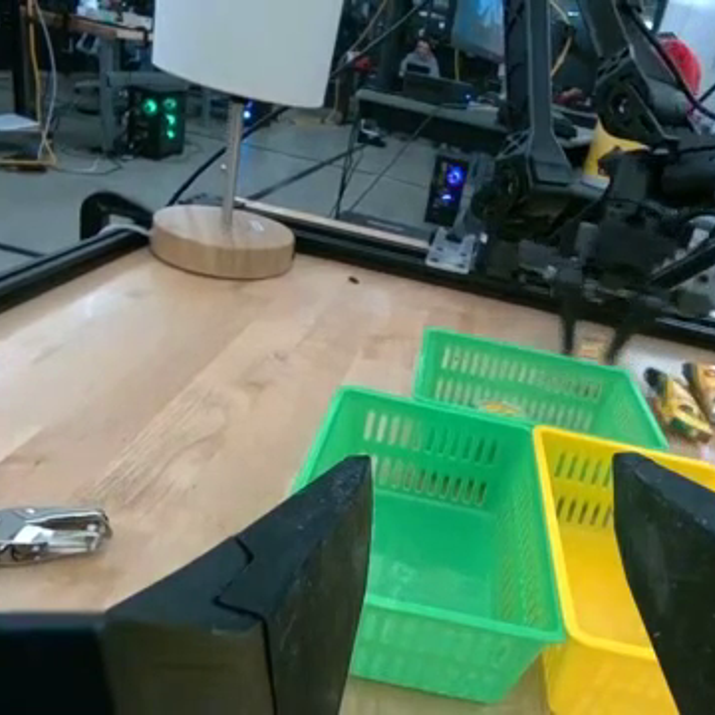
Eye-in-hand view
Q1. Would a small pan to the left move the small green tray at column 477, row 374 closer to the edge of the picture?
a: yes
b: no
A1. a

Q2. Would it be wrong to say the part of the small green tray at column 477, row 374 is in the left half of the picture?
a: yes
b: no
A2. a

